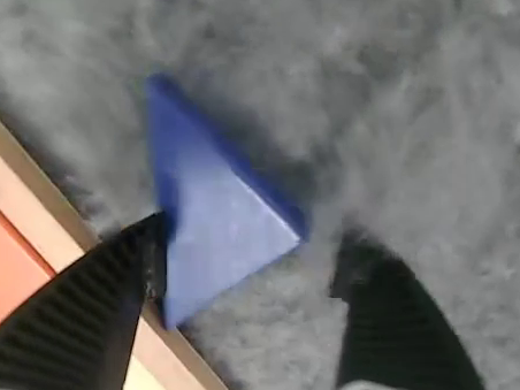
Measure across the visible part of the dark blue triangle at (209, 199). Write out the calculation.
Actual size ≈ 2.8 cm
Opposite edges: (158, 202), (282, 196)
Size in pixels = √((282 - 158)² + (202 - 196)²) = 124 px
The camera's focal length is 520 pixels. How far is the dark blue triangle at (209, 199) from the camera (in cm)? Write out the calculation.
Distance = focal length × actual size / size in pixels = 520 × 2.8 / 124 = 11.7 cm
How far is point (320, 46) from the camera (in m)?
0.11
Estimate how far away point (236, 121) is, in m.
0.12
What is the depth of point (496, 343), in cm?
14.3
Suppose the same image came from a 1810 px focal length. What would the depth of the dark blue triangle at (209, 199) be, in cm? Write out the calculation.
Distance = focal length × actual size / size in pixels = 1810 × 2.8 / 124 = 40.9 cm
